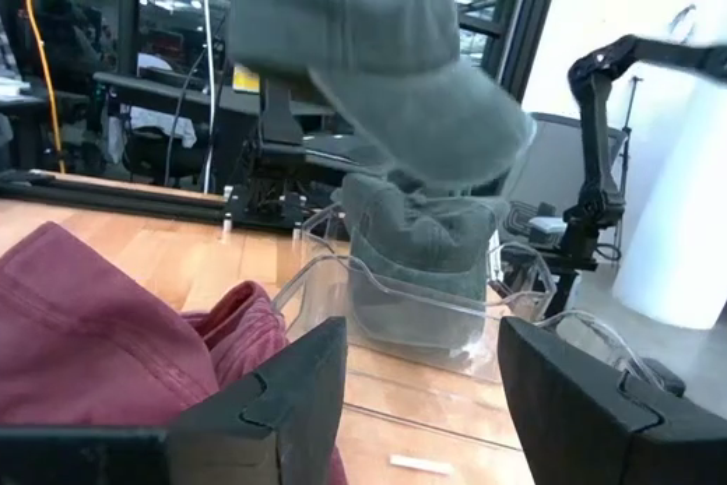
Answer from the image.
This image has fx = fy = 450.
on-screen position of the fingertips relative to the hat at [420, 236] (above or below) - below
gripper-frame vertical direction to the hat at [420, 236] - down
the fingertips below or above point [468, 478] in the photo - above
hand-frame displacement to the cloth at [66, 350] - 15.7 centimeters left, 5.5 centimeters down, 8.1 centimeters forward
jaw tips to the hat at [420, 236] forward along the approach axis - 31.0 centimeters
